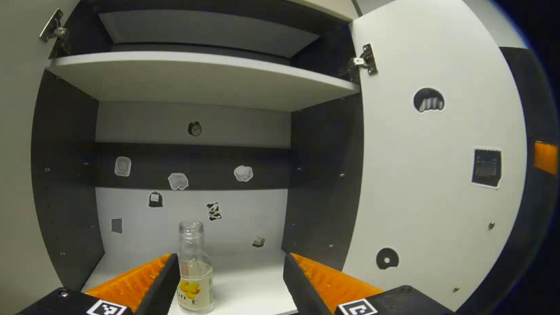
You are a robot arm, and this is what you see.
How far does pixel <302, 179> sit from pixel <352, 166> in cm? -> 16.9 cm.
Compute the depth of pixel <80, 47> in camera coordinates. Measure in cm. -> 19.4 cm.
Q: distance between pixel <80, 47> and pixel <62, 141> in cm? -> 18.4 cm.
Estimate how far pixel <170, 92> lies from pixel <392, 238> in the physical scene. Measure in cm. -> 44.6 cm.
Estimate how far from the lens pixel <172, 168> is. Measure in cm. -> 43.3 cm.
